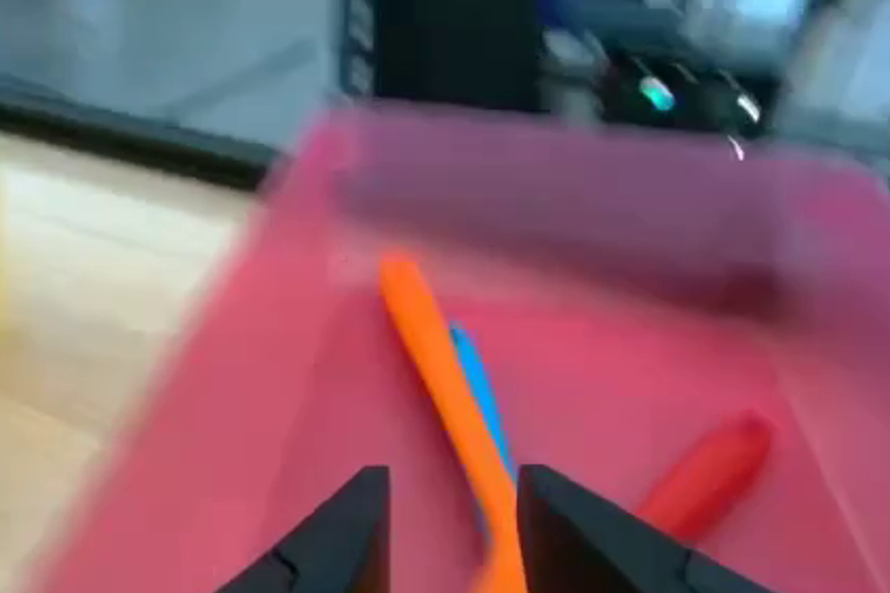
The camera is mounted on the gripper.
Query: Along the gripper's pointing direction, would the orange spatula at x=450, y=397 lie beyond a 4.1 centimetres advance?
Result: Yep
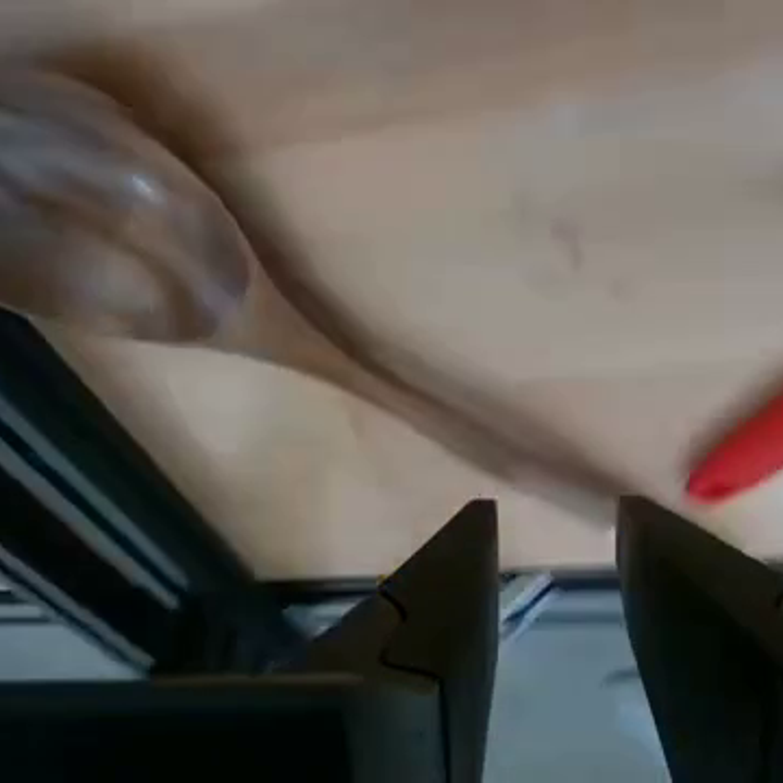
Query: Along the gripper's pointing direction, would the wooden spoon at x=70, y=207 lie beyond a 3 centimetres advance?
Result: Yep
